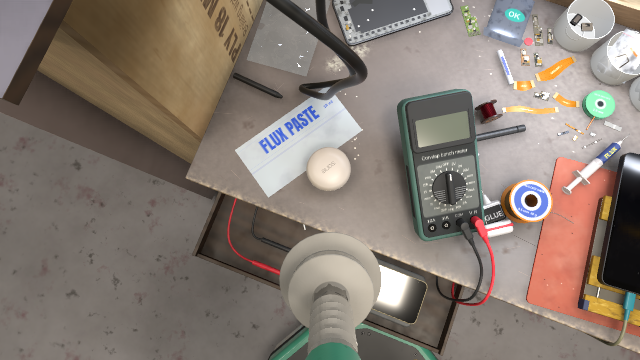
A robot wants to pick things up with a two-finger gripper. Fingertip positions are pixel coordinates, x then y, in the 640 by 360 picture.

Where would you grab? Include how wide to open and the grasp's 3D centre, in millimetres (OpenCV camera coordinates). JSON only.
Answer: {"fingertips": [[299, 171], [357, 169]], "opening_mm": 74, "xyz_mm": [11, -12, 536]}

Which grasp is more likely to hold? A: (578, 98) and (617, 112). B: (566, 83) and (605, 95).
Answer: A

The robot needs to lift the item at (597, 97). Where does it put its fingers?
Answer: [[571, 89], [623, 122]]

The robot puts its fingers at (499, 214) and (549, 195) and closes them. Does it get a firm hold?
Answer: Yes

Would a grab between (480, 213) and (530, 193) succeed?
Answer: No

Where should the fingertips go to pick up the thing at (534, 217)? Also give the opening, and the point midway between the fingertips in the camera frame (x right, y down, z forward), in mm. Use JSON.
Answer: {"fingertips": [[514, 175], [532, 230]], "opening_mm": 71, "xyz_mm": [252, 28, 522]}

